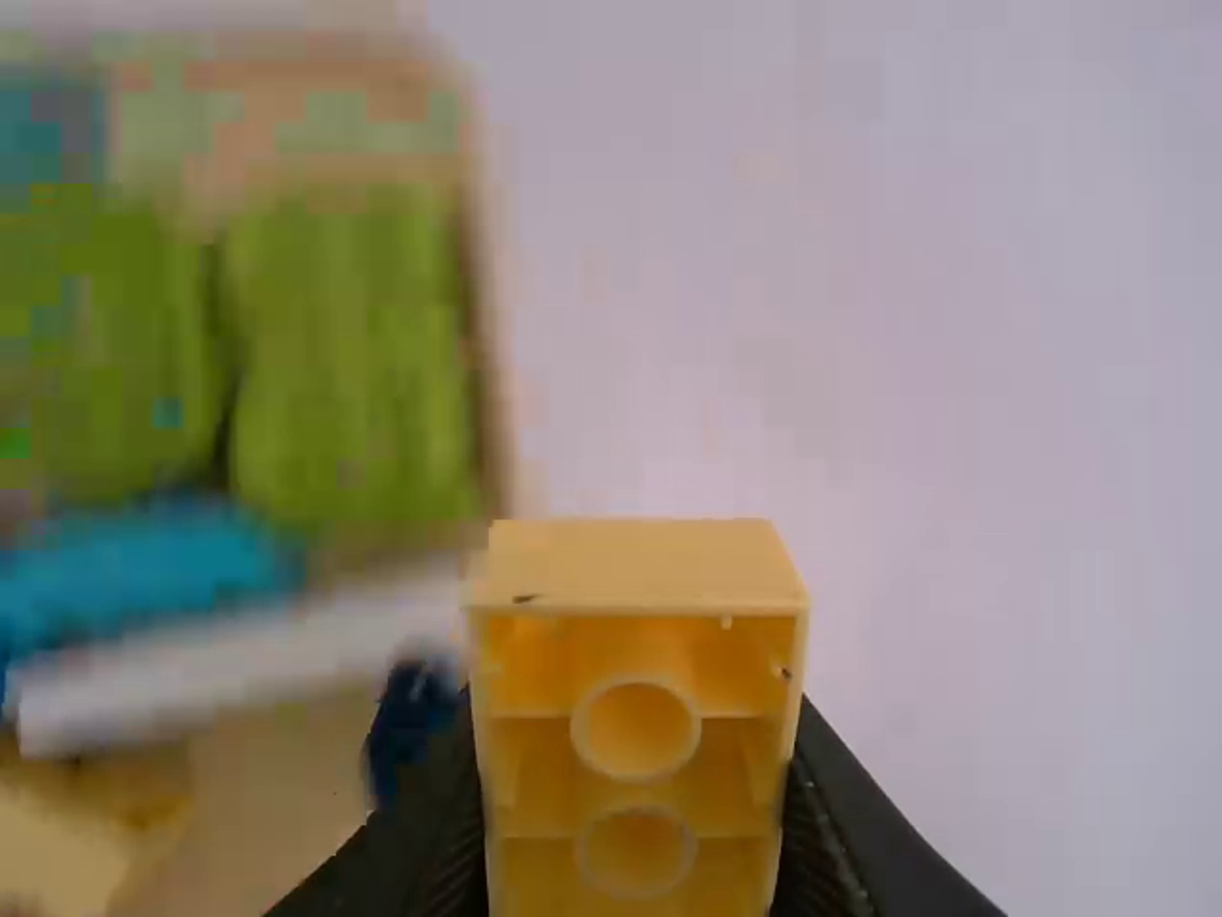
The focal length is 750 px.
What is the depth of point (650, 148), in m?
0.22
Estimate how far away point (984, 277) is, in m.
0.23
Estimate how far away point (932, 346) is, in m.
0.23
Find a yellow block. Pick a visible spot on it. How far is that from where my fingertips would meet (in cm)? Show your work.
Where the fingertips would meet: at (631, 736), depth ≈ 9.5 cm
Yellow block: at (636, 574), depth ≈ 7.5 cm
Forward = object depth − fingertip depth = 7.5 − 9.5 = -2.0 cm
Right of the fingertips ≈ 0.0 cm
Down from the fingertips ≈ -2.4 cm
Straight-line distance = √(forward² + right² + down²) = √((-2.0)² + 0.0² + (-2.4)²) = 3.1 cm
